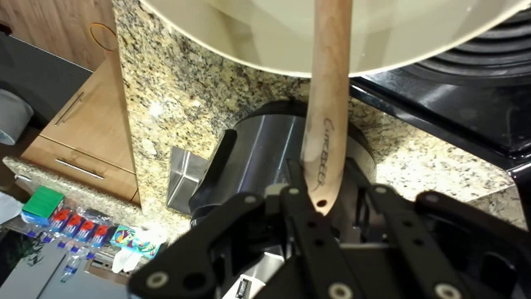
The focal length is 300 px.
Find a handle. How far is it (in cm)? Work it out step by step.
Pixel: (323, 152)
Opposite edges: (308, 105), (347, 108)
Size in pixels = √((347 − 308)² + (108 − 105)²) = 39 px
Physical size ≈ 2.1 cm
Depth = focal length × physical size / size in pixels = 300 × 2.1 / 39 = 16.2 cm
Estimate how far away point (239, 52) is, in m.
0.247
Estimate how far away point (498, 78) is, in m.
0.249
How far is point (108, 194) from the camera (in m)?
1.253
